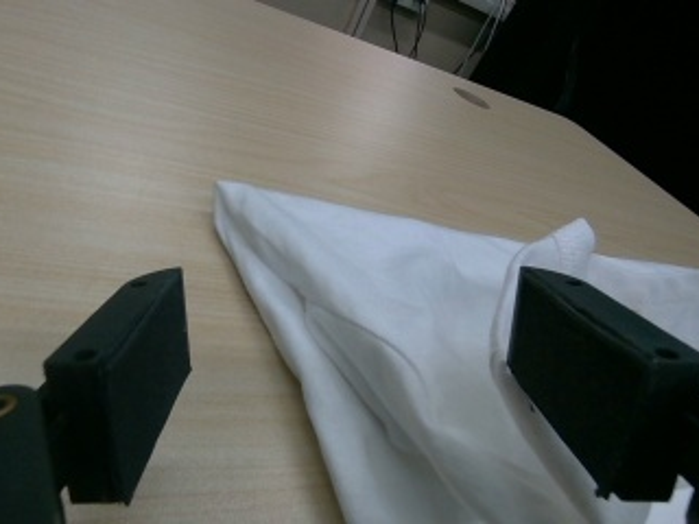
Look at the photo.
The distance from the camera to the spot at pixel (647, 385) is 7 centimeters.
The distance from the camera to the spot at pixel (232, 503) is 11 centimeters.
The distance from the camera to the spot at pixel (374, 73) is 49 centimeters.
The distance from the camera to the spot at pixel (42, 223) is 15 centimeters.
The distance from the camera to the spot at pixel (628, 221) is 46 centimeters.
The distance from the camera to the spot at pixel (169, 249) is 17 centimeters.
